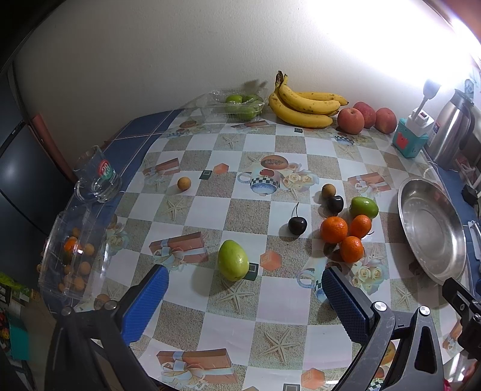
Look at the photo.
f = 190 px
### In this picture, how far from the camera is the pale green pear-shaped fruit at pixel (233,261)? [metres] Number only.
0.219

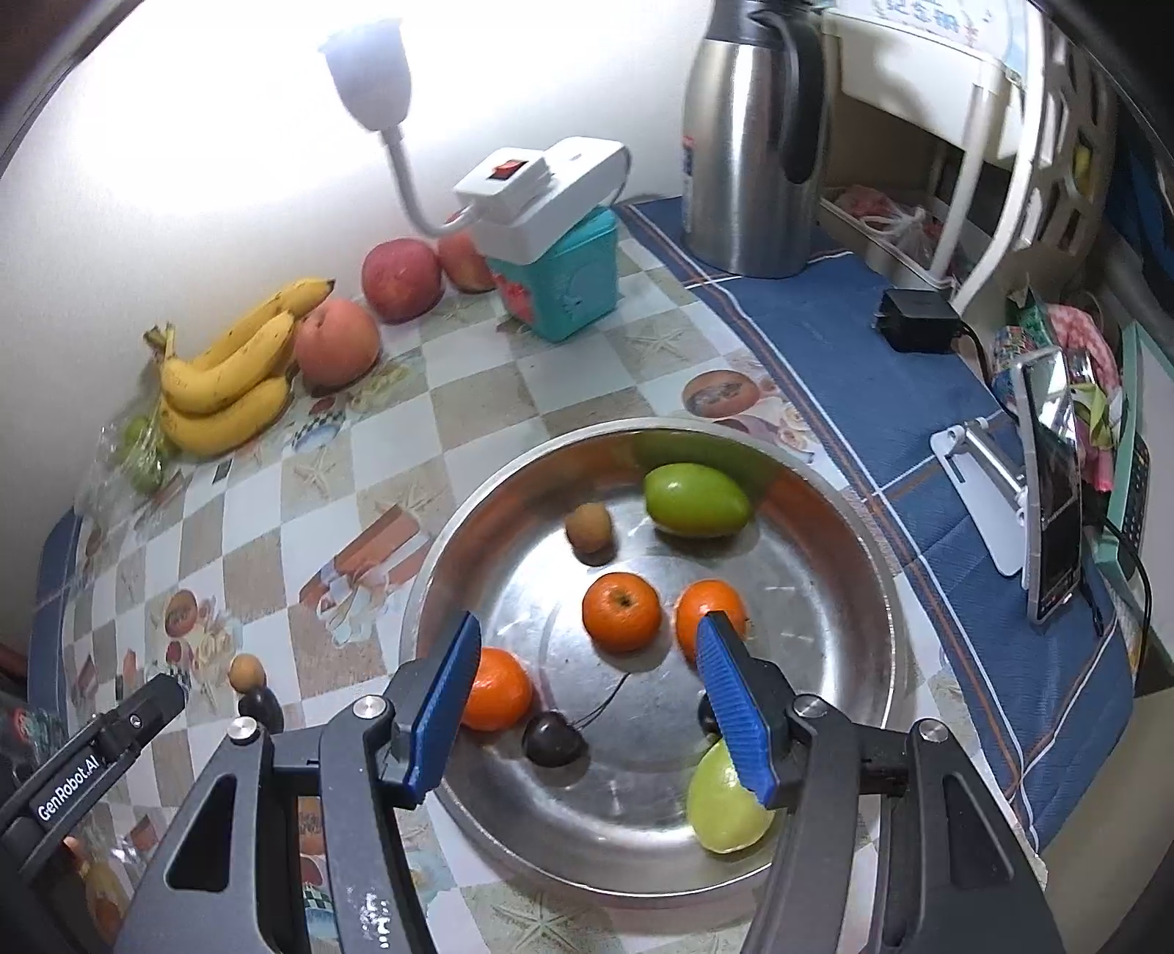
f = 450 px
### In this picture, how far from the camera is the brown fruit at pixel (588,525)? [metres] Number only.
0.225

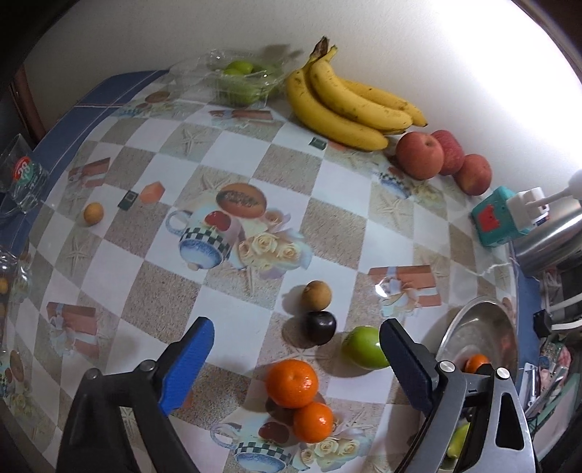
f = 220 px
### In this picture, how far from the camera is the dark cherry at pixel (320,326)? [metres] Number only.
0.170

